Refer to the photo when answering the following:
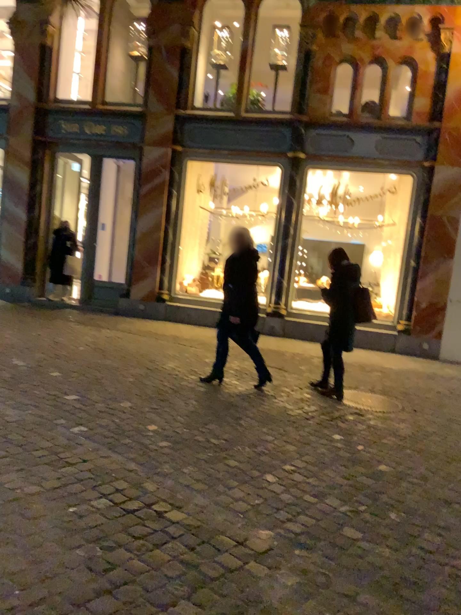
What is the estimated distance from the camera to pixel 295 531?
247cm

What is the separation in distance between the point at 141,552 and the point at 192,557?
8.4 inches

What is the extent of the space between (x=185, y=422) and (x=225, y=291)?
4.72ft

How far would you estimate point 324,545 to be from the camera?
2.38 meters

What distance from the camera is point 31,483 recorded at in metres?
2.63

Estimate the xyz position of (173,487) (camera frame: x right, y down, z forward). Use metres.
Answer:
(-0.31, 1.02, 2.78)

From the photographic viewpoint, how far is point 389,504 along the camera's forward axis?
2826 mm

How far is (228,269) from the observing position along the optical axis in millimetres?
4816

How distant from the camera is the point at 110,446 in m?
3.22

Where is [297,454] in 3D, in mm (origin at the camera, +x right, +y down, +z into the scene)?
(456, 1025, 3412)

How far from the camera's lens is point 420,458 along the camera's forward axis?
3.54 m

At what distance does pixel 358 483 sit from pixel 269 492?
23.2 inches

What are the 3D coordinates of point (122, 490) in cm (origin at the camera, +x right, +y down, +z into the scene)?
(-56, 99, 267)

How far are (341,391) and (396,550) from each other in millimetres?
2609

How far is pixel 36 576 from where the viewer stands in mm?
1915

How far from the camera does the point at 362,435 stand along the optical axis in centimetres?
390

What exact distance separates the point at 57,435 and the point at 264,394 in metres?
2.02
